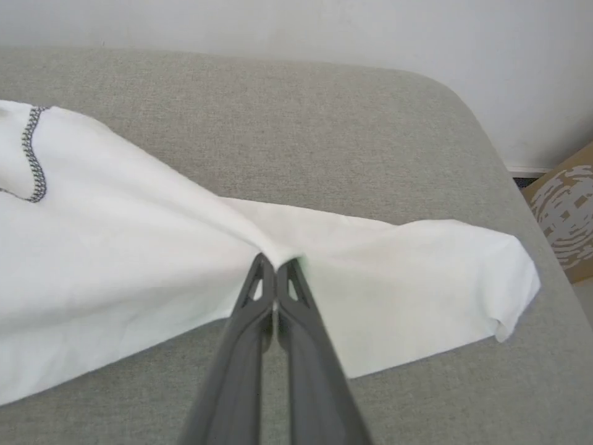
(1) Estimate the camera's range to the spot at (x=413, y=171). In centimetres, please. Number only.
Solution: 26.6
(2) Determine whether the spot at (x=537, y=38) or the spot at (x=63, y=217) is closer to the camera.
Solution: spot at (x=63, y=217)
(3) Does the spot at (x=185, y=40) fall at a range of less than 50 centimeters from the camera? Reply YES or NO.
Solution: YES
